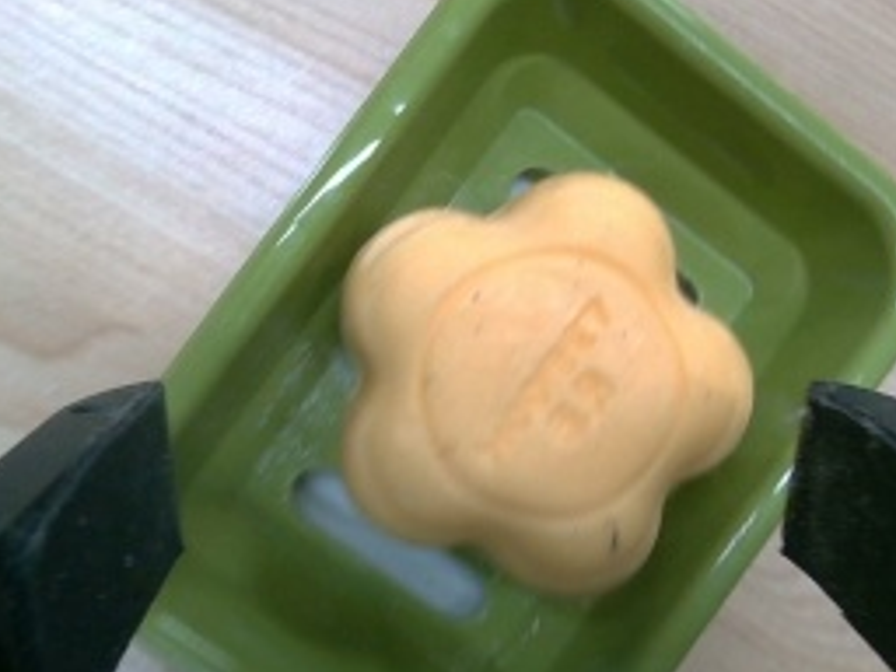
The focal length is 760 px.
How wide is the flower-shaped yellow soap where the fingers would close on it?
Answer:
approximately 5.9 cm
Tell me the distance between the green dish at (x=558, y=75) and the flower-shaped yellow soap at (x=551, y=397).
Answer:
approximately 6.5 cm
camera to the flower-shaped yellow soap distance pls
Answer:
approximately 10.7 cm
